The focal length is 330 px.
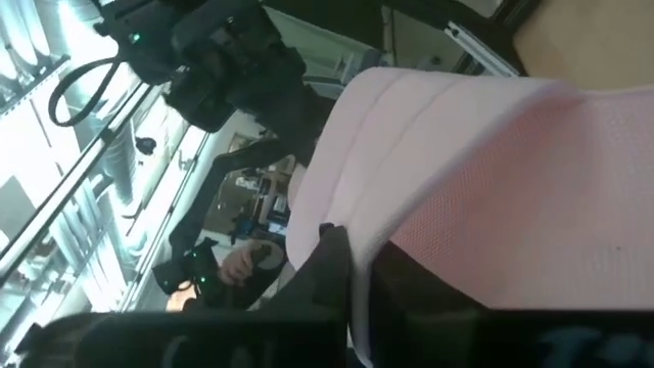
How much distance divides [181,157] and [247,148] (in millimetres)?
3752

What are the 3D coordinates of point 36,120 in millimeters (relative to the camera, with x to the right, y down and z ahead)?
(-1953, -427, 2201)

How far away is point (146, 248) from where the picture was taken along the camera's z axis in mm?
3816

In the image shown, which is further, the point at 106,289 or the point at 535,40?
the point at 106,289

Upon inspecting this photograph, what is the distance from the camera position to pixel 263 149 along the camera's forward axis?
658mm

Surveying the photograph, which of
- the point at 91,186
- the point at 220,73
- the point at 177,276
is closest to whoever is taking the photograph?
the point at 220,73

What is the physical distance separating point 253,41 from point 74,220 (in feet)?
11.208

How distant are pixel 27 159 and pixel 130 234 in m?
1.795

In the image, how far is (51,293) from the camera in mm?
2827

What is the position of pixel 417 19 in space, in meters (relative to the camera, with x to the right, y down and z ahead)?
(0.154, -0.276, 0.553)

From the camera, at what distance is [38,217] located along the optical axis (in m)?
2.161

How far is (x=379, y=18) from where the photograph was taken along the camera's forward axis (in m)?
3.413

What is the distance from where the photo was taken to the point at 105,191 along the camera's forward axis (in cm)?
328.0

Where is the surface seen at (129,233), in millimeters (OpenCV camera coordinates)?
(-2273, 578, 3786)

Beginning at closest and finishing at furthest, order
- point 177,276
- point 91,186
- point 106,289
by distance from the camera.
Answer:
point 177,276
point 91,186
point 106,289

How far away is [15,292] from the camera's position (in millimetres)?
2512

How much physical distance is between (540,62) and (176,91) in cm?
48.9

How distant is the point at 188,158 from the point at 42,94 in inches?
74.55

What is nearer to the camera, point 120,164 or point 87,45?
point 87,45

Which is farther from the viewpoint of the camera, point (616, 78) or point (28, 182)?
point (28, 182)

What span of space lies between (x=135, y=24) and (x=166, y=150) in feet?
13.433

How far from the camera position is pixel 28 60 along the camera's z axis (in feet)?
7.074

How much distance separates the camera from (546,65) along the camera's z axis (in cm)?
46.2
